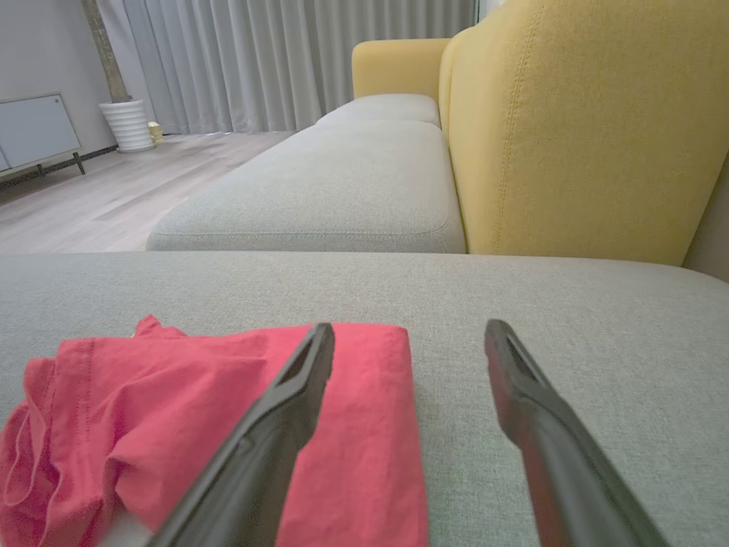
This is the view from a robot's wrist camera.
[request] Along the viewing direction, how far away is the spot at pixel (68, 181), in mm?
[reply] Around 2519 millimeters
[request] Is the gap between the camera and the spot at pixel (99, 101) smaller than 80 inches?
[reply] Nope
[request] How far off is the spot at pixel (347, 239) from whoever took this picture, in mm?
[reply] Around 612 millimeters
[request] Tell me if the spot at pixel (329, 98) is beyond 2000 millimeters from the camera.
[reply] Yep
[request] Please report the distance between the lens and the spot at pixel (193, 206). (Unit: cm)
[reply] Around 72.0 centimeters
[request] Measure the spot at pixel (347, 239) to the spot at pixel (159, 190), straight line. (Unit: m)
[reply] Around 1.949 meters
